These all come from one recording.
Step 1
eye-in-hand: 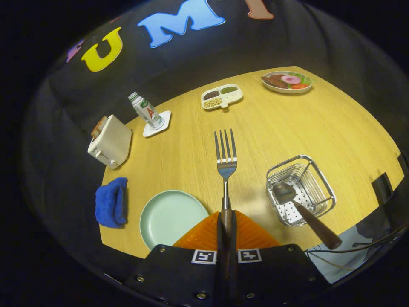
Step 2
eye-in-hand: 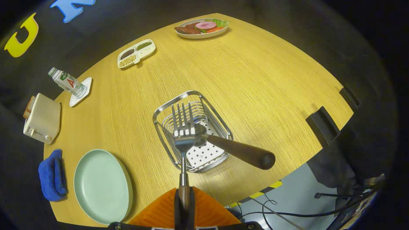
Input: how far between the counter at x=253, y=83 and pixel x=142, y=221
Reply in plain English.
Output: It's about 32.3cm.
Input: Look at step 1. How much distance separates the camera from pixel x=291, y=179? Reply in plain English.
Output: Looks like 22.5cm.
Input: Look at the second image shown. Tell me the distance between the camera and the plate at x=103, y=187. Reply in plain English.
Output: It's about 21.8cm away.
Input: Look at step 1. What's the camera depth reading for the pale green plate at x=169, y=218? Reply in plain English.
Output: Roughly 28.2cm.
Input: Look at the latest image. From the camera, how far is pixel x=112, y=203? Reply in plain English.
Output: The depth is 19.8cm.
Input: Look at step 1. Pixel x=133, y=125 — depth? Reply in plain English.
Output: It's 74.5cm away.
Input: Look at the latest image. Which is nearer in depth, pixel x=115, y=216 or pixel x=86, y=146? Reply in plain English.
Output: That's pixel x=115, y=216.
